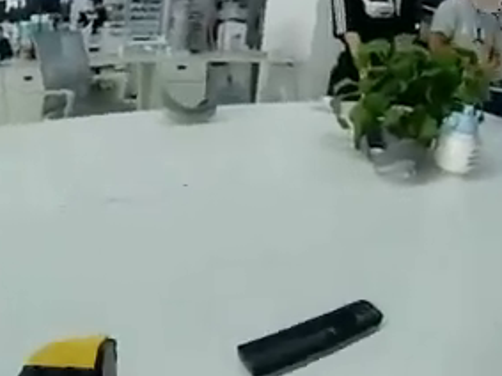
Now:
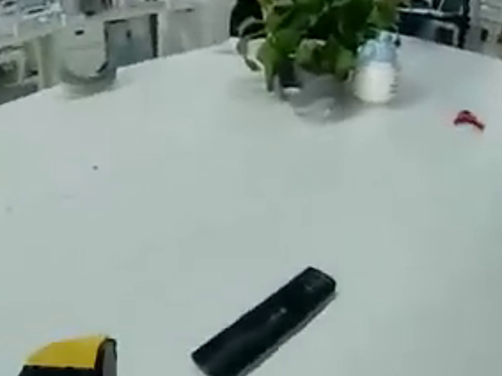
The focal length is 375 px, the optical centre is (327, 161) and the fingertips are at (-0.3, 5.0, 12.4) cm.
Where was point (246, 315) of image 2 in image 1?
[295, 327]
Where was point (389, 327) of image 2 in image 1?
[423, 362]
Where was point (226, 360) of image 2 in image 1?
[266, 361]
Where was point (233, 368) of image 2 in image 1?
[271, 367]
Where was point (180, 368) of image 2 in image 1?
[223, 359]
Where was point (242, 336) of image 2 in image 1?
[287, 342]
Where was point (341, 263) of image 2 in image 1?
[392, 301]
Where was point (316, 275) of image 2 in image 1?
[367, 308]
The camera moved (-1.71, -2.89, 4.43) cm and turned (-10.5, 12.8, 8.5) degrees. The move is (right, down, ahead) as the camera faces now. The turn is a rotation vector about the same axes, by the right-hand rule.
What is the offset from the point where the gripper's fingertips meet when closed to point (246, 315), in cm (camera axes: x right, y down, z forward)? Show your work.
In image 1: (295, 327)
Lens distortion: large, but it has little effect on this depth
Corrected for the turn = (295, 327) rotated by (10.5, -12.8, -8.5) degrees = (232, 264)
Parallax in y = 264 − 315 = -51 px
Pixels from centre = 264 − 161 = 103 px
Depth = (focal length × move down − pixels from centre × move ahead) / parallax = (375 × (-2.89) − 103 × 4.43) / (-51) = (-1083.75 − 456.29) / (-51) = -1540.04 / (-51) = 30.2 cm
Right of the camera ≈ -7.1 cm
Down from the camera ≈ 13.5 cm
Offset = (right, down, depth) − fingertips = (-7.1, 13.5, 30.2) − (-0.3, 5.0, 12.4) = (-6.8, 8.5, 17.8) cm
Between the fingers? no
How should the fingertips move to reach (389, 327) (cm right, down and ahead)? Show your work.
In image 1: (423, 362)
Lens distortion: too large to triangulate
Depth by eye ≈ 31.5 cm
Right of the camera ≈ 5.6 cm
Down from the camera ≈ 15.1 cm
Offset = (right, down, depth) − fingertips = (5.6, 15.1, 31.5) − (-0.3, 5.0, 12.4) = (5.9, 10.1, 19.1) cm
Between the fingers? no
